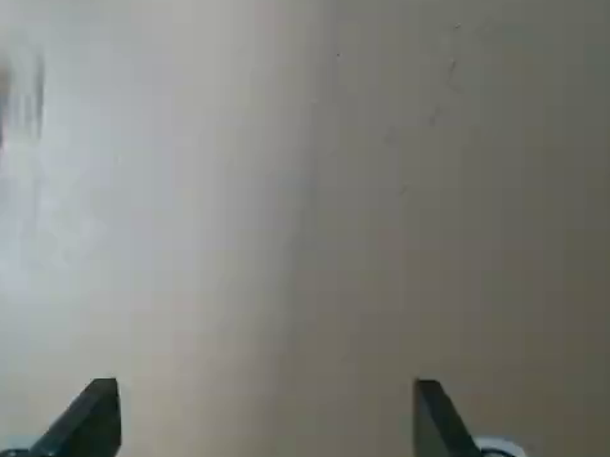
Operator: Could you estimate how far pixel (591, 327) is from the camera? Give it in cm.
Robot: 56.7 cm
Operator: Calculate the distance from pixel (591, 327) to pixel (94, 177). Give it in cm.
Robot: 58.5 cm
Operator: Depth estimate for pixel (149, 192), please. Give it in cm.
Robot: 55.6 cm
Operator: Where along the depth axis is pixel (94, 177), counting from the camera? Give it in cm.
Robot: 55.5 cm
